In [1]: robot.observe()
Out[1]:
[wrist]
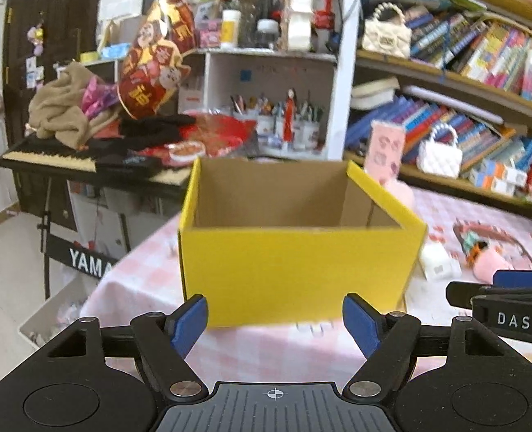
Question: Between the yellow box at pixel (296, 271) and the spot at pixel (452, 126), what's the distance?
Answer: 73.5 centimeters

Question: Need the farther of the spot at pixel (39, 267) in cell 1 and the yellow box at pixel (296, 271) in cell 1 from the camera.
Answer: the spot at pixel (39, 267) in cell 1

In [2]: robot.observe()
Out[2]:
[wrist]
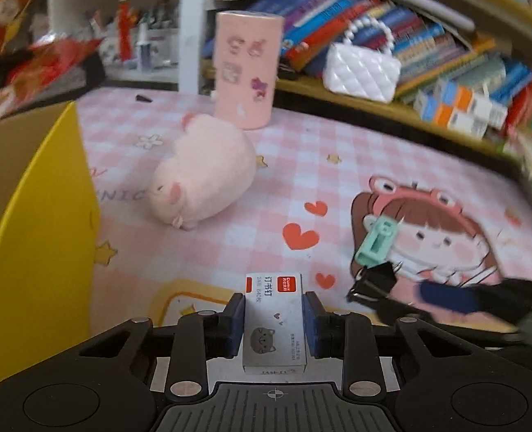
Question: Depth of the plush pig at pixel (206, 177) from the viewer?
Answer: 24.4 centimeters

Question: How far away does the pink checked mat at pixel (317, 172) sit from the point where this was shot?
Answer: 36.1 centimeters

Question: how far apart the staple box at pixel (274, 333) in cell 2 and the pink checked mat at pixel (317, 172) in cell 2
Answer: 26.1 centimeters

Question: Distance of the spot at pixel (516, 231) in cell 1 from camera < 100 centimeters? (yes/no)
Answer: yes

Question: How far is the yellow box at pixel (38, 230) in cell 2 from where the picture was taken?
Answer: 13.0 centimeters

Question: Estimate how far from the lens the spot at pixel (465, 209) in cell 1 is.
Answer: 65.3 centimeters

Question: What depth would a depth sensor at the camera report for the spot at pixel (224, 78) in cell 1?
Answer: 95.9 centimeters

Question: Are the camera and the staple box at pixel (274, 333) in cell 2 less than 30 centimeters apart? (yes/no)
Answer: yes

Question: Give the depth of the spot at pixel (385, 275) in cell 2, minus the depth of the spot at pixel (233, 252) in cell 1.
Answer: -4.8 centimeters

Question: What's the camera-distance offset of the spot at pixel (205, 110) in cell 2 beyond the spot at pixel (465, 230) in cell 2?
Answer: 13.4 centimeters

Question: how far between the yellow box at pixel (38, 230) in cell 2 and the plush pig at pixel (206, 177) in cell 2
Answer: 14.1 centimeters

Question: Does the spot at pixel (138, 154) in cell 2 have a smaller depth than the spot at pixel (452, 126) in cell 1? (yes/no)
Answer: yes

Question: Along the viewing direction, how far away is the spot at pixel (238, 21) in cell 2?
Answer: 32.1 centimeters

